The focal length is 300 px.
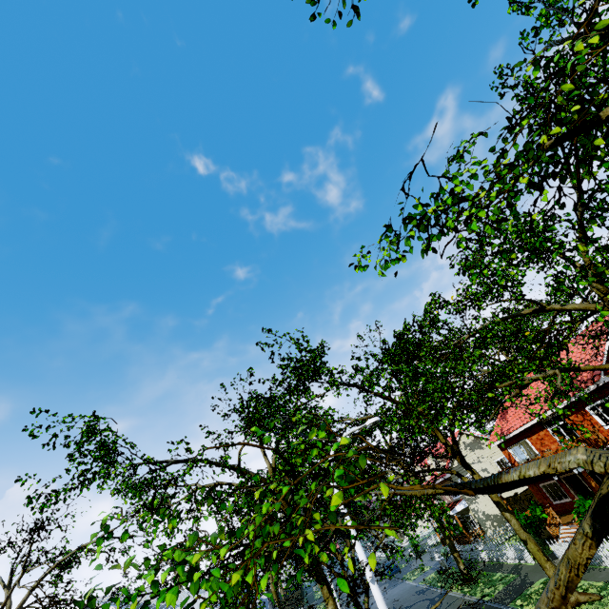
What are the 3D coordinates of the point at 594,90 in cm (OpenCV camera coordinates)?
(360, -266, 379)

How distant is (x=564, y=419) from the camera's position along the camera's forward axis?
20641mm

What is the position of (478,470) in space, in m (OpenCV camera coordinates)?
(19.09, 18.25, 33.47)

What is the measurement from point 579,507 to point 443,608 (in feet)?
37.4

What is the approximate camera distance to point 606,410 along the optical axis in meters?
22.5

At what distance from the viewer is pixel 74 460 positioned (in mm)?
11211

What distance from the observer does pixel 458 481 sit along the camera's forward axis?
3281 cm

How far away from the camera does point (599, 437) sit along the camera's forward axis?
18859 mm

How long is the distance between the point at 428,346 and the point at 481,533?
28.7 meters

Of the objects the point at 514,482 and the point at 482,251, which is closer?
the point at 514,482

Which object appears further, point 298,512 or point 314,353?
point 314,353

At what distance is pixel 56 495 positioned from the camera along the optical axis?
11.3m

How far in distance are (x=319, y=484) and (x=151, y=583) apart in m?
1.97

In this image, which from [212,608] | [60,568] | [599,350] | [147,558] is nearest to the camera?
[147,558]

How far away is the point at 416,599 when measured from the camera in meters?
25.0

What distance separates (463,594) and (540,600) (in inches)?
1106

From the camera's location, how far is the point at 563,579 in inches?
72.4

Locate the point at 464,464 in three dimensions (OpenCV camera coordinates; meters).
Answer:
(9.03, 9.03, 17.16)

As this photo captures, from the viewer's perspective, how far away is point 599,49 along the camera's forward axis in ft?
10.4

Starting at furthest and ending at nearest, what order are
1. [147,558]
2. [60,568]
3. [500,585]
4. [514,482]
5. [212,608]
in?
[60,568] > [500,585] > [212,608] > [147,558] > [514,482]

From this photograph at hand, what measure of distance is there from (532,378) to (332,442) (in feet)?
28.8

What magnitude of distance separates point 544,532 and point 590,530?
100 ft

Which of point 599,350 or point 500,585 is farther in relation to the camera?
point 500,585
